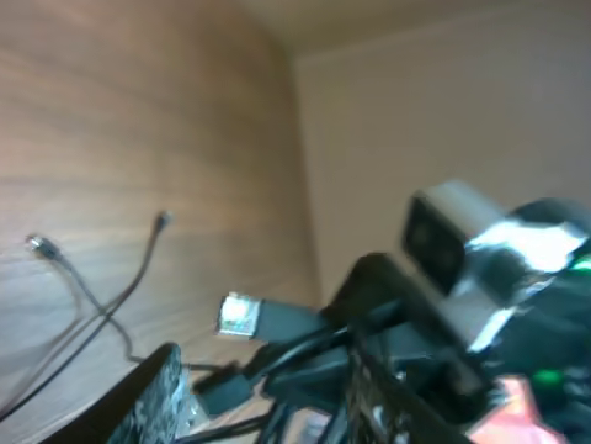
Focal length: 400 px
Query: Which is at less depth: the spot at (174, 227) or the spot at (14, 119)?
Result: the spot at (14, 119)
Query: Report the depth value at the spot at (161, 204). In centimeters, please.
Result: 43 cm
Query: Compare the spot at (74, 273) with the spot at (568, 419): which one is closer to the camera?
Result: the spot at (568, 419)
